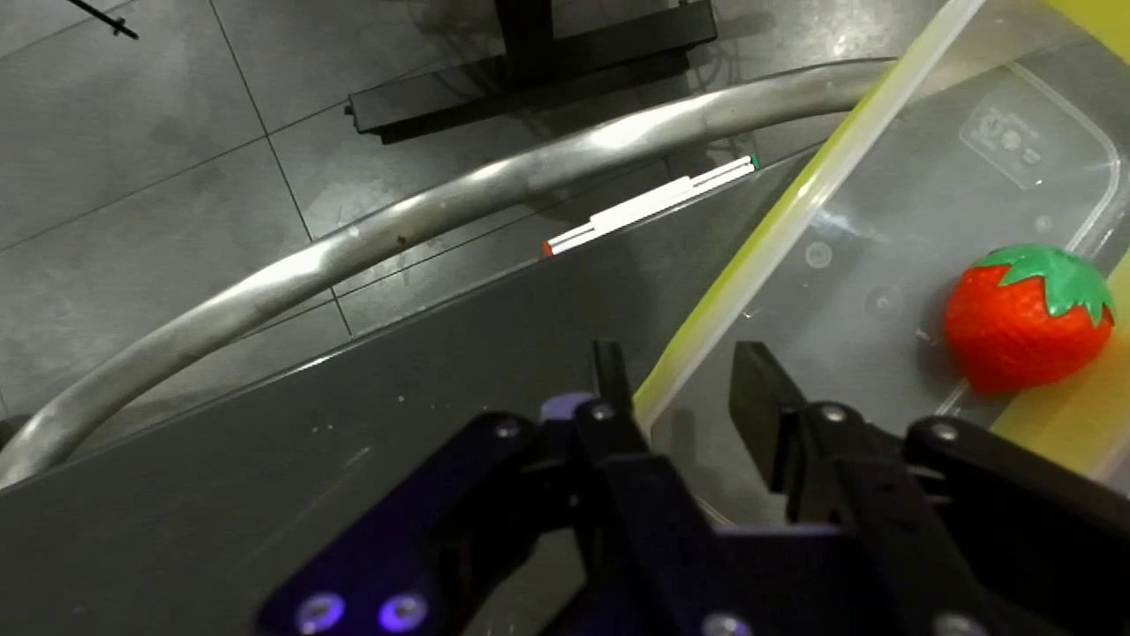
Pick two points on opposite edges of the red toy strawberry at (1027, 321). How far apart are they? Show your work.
Actual span ≈ 4.5 cm
Edges: (1009, 246), (1043, 386)
Apparent span = √((1043 − 1009)² + (386 − 246)²) = 144 px
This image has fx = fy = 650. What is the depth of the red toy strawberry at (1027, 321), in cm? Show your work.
Distance from the camera = focal length × actual span / apparent span = 650 × 4.5 / 144 = 20.3 cm
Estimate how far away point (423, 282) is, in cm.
102.8
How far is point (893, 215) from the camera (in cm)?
23.1
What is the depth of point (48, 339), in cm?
108.7
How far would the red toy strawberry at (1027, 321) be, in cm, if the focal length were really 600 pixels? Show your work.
Distance from the camera = focal length × actual span / apparent span = 600 × 4.5 / 144 = 18.8 cm
